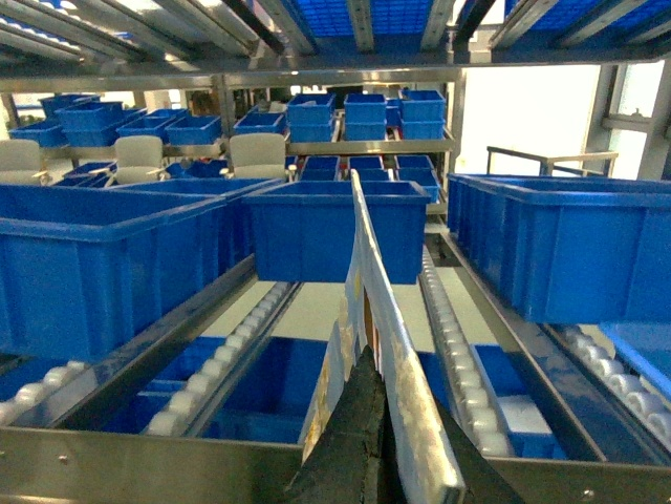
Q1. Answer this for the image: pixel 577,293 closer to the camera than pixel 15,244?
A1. no

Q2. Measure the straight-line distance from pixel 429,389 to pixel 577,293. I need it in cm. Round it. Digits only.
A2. 54

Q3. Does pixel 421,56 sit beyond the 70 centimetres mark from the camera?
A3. yes

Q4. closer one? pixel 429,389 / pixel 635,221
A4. pixel 429,389

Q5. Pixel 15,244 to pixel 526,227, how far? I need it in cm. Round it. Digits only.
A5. 60

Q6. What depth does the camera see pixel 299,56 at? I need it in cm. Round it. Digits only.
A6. 105

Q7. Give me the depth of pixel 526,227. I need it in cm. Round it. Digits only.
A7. 55

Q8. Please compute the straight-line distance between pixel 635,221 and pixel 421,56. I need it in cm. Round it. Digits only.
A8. 71

